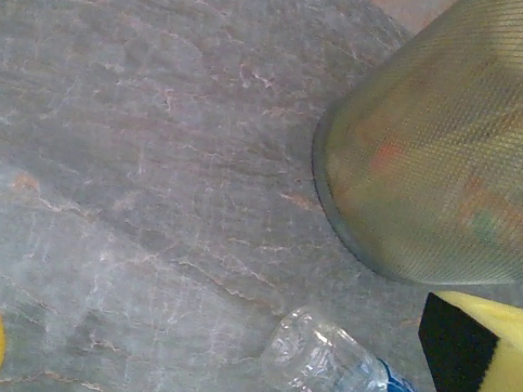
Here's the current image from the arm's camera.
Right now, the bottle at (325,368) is 29.7 centimetres from the gripper tips.
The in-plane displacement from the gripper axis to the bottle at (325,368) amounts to 9.3 centimetres to the right and 22.9 centimetres down.
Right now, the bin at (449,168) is 26.0 centimetres from the gripper tips.
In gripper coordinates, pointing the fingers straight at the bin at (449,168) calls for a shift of 16.4 centimetres to the right and 6.1 centimetres down.
